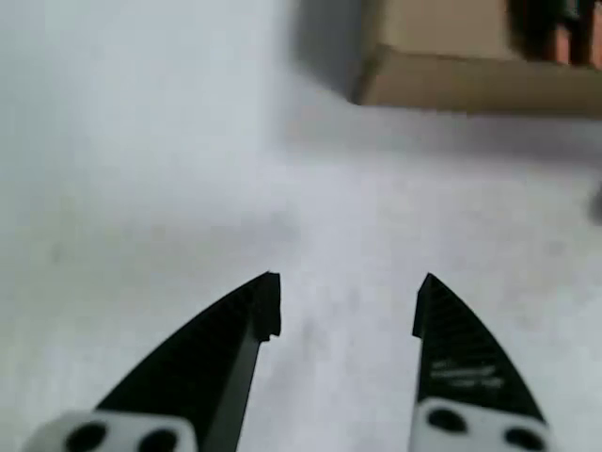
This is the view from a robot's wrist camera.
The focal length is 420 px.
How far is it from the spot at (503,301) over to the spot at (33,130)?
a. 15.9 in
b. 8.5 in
b.
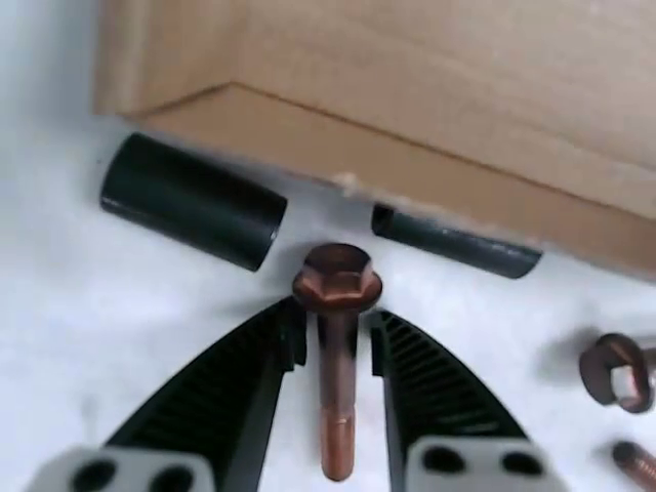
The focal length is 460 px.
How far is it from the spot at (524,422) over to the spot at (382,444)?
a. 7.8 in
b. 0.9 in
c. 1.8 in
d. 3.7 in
c.
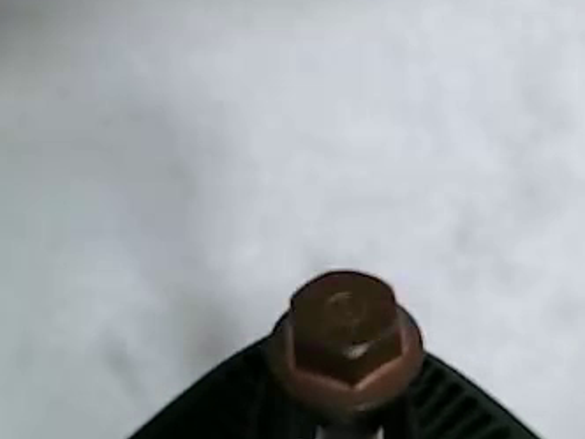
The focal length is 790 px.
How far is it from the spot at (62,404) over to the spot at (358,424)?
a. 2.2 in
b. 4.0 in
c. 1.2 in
b.
